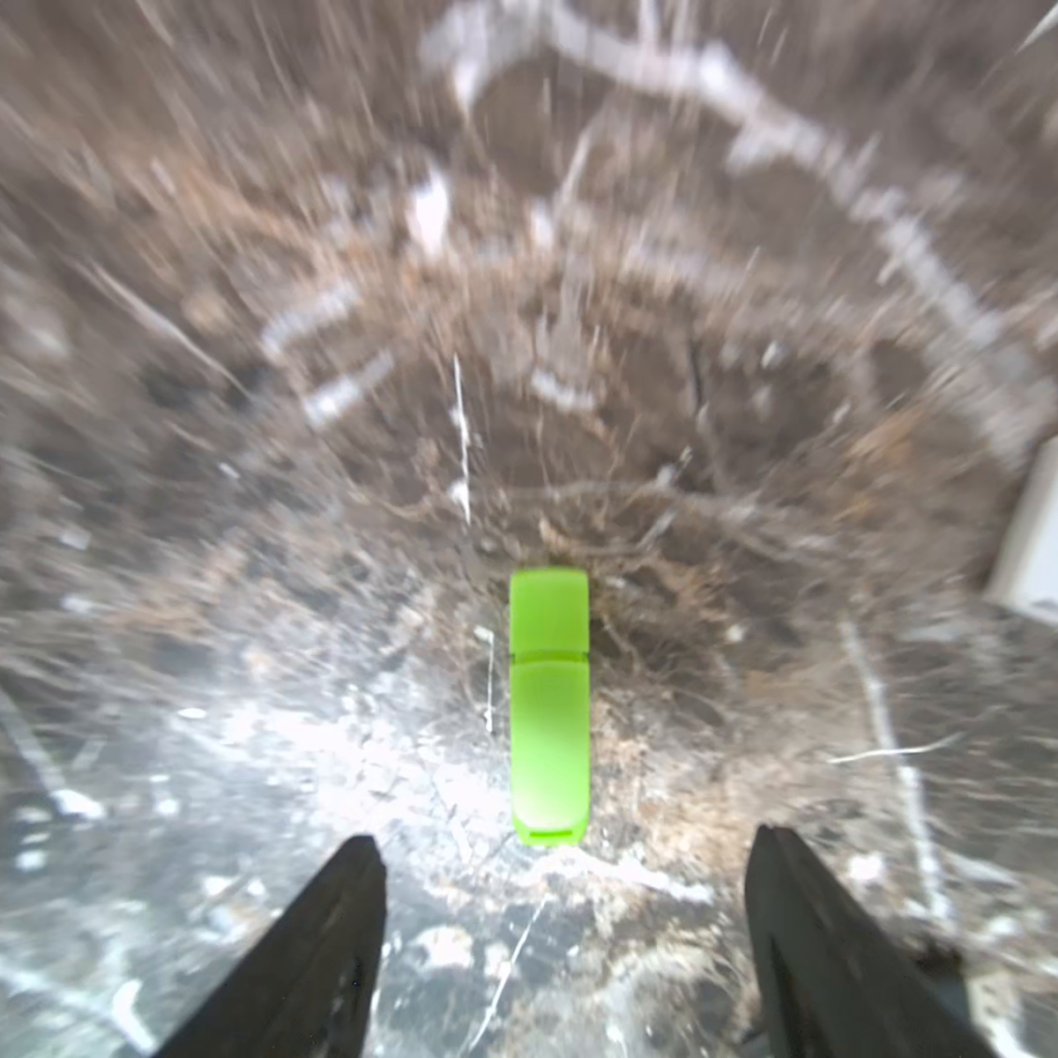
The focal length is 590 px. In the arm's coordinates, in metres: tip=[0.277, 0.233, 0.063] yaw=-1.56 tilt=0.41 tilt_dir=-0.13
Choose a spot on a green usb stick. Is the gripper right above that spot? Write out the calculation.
Green usb stick: at (546, 592)
Where the gripper would land: (561, 752)
Error right in the image ~ -0.004 m
Error up in the image ~ 0.034 m
Image right, in the arm's axes = (cos(yaw), sin(yaw)) = (cos(-1.56), sin(-1.56)) = (0.011, -1.000)
Image up, in the arm's axes = (-sin(yaw), cos(yaw)) = (1.000, 0.011)
Move = error right * image right + error up * image up = -0.004 * (0.011, -1.000) + 0.034 * (1.000, 0.011) = (0.034, 0.004) m
Target = tip + move = (0.277, 0.233) + (0.034, 0.004) = (0.311, 0.237) m
Distance to move = sqrt(0.034**2 + 0.004**2) = 0.034 m
Lined up (within 0.02 m)? 0.034 >= 0.02, so no
